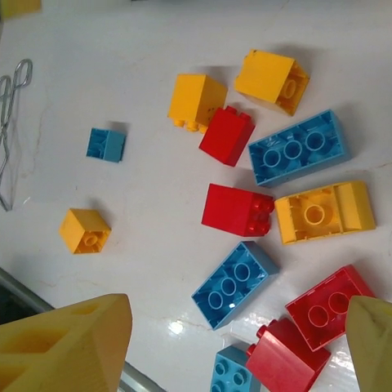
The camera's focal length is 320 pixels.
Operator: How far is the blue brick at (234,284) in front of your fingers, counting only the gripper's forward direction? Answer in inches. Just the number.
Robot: 4.3
